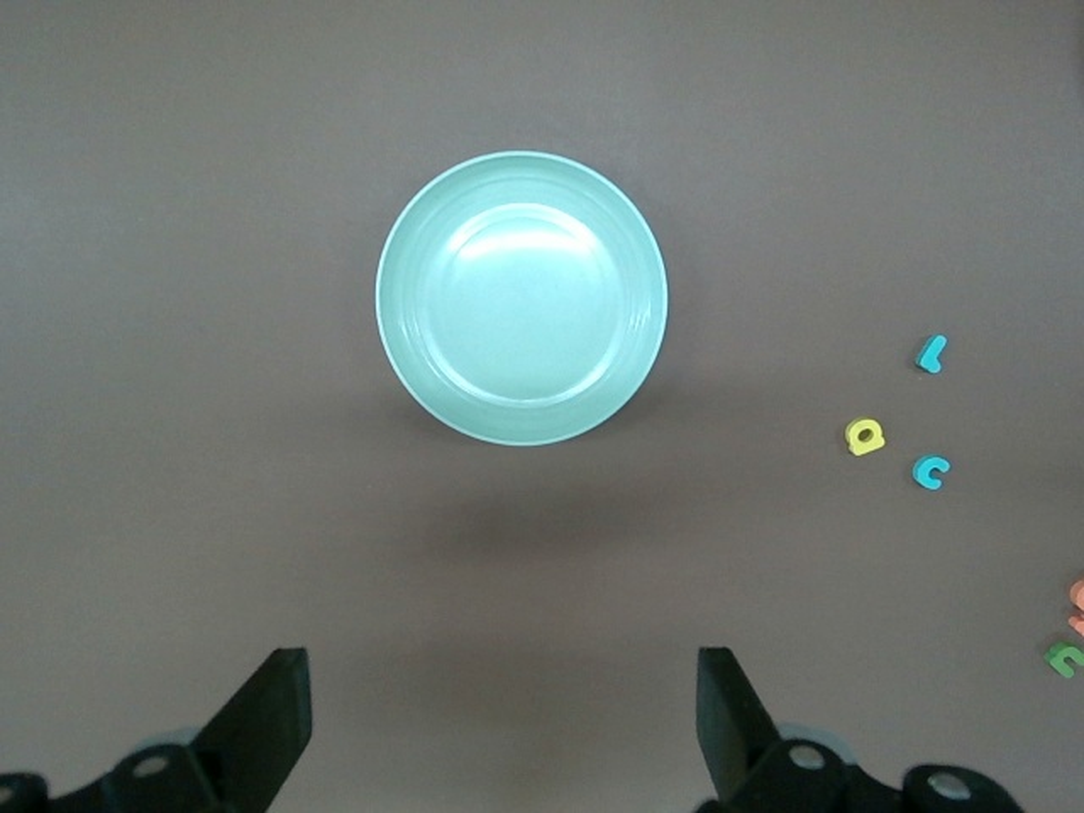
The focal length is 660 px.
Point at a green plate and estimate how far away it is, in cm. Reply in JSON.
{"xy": [520, 278], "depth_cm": 46.2}
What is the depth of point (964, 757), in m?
0.542
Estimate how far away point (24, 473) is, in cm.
49.6
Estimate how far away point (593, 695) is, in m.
0.530
